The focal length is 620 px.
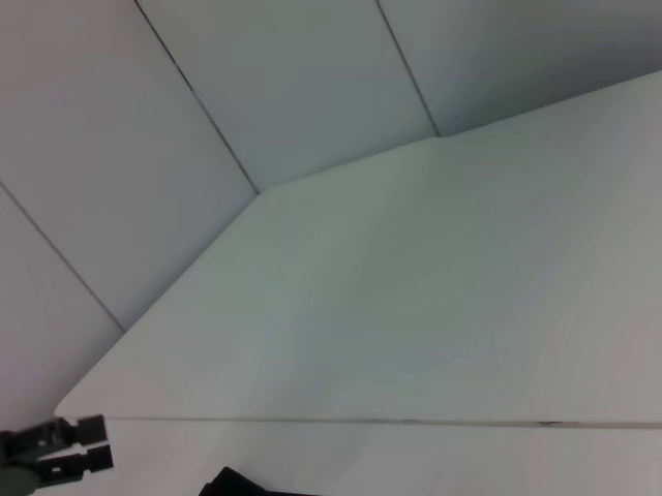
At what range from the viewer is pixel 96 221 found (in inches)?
38.86

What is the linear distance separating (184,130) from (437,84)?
0.459 m

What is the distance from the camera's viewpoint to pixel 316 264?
83.8cm

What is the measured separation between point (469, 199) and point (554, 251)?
0.191 m

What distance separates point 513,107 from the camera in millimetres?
918

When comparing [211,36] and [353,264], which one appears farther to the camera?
[211,36]

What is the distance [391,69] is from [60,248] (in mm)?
565

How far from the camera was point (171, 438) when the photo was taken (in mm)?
659

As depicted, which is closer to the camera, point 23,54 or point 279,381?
point 279,381

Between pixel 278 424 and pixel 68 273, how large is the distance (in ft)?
1.716

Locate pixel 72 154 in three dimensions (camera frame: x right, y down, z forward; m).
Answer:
(-0.403, -0.145, 0.964)

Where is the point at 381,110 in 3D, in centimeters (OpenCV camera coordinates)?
(7.0, -22.5, 100.7)

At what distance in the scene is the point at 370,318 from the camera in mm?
655

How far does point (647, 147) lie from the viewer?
2.192 feet

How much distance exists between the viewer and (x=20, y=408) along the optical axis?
88.7cm

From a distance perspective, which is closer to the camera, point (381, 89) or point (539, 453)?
point (539, 453)

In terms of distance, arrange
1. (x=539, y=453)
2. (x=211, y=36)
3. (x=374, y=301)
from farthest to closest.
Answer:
1. (x=211, y=36)
2. (x=374, y=301)
3. (x=539, y=453)

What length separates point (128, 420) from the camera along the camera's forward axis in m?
0.744

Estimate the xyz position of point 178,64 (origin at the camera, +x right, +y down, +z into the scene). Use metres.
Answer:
(-0.280, -0.327, 1.113)

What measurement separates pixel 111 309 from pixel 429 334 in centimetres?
60.9

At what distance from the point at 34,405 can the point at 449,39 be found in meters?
0.787

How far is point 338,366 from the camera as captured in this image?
2.012 ft

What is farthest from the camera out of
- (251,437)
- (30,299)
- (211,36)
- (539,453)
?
(211,36)
